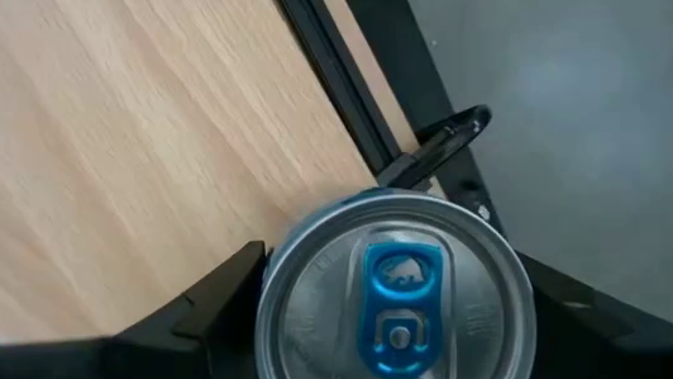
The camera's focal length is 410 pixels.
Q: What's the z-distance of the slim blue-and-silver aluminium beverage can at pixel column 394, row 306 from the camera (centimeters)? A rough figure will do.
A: 7 cm
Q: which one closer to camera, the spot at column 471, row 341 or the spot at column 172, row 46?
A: the spot at column 471, row 341
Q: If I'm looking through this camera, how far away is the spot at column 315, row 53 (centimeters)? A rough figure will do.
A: 21 cm
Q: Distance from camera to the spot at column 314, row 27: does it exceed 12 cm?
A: yep
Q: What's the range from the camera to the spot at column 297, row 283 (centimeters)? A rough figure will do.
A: 8 cm
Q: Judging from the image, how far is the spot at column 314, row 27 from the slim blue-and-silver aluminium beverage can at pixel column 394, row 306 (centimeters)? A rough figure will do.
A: 18 cm
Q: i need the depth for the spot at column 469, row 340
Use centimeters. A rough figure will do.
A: 8 cm
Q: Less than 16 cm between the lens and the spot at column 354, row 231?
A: yep
